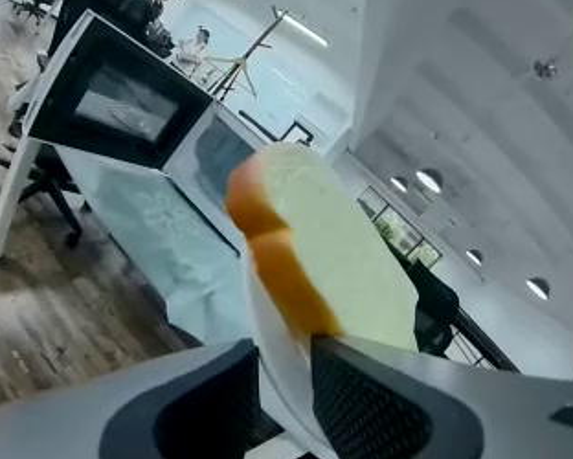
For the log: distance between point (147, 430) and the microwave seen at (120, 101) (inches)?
~22.3 in
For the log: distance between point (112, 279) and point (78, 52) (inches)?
~44.0 in
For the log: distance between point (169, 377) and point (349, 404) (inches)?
~2.4 in
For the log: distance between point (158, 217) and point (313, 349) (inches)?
~20.2 in
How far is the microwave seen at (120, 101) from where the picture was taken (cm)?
~44.8 cm
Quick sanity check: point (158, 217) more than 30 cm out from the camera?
yes
